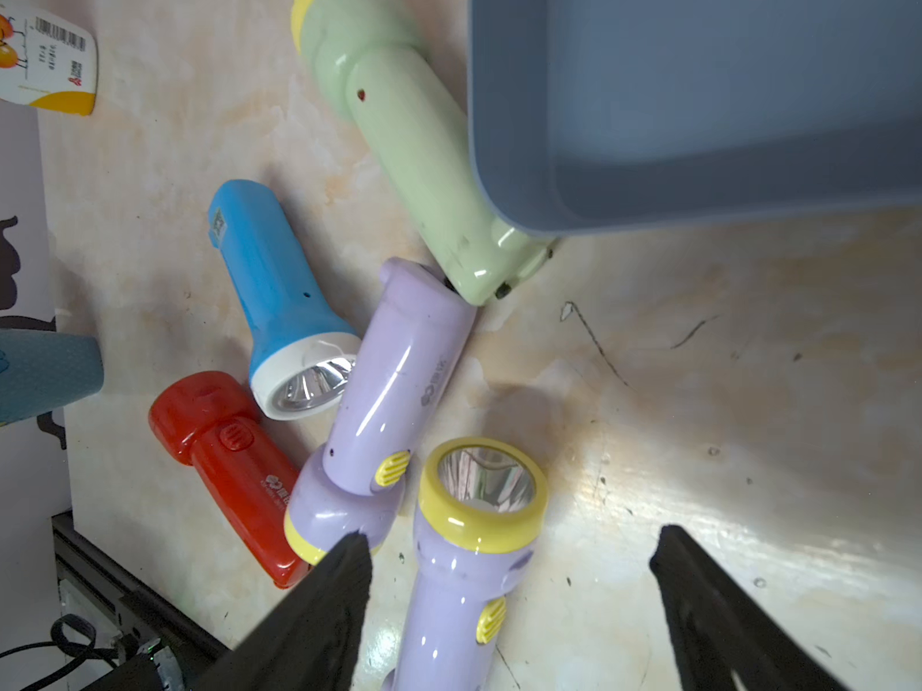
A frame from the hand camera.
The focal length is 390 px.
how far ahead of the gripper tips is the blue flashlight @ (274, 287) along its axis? 106 mm
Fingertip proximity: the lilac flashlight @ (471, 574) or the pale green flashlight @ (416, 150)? The lilac flashlight
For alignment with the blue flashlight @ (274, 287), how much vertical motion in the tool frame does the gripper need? 26 mm up
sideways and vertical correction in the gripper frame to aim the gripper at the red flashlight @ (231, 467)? 150 mm to the left and 61 mm down
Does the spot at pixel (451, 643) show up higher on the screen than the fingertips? No
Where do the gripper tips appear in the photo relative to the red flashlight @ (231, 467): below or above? Below
